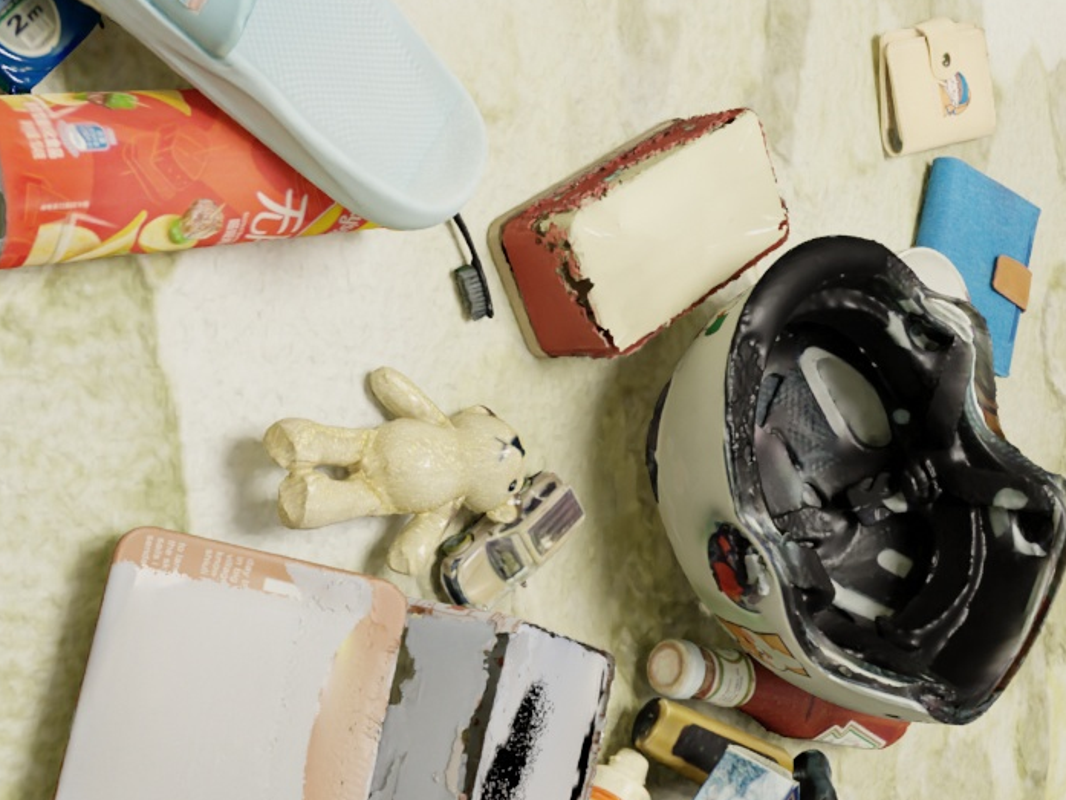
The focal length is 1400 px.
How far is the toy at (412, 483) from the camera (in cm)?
67.6
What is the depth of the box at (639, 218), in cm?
76.4
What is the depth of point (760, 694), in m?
0.827
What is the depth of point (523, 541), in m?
0.723
